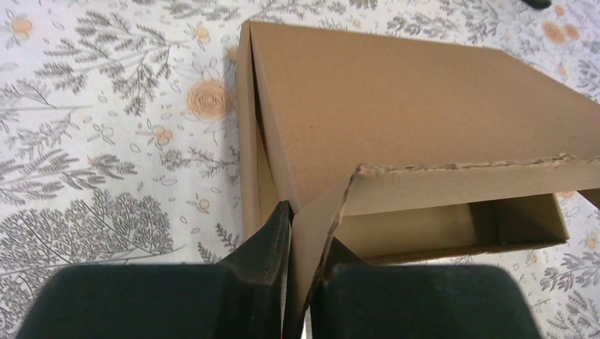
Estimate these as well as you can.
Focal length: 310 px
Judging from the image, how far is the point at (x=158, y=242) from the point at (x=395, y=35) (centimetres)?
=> 32.9
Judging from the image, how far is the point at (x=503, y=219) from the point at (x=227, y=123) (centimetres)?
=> 27.6
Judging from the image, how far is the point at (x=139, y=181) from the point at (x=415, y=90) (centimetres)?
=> 21.1
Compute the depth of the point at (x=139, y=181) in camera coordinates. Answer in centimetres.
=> 23.2
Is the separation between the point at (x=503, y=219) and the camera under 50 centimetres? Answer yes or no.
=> Yes
